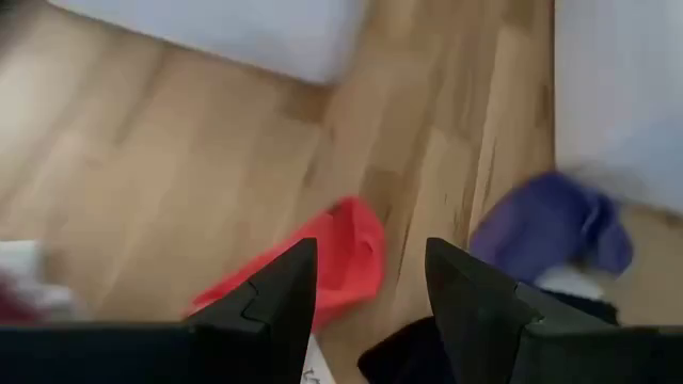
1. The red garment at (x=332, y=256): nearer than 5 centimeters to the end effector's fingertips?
No.
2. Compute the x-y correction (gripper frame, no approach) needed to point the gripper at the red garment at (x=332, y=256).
Left 1.8 centimeters / down 6.1 centimeters.
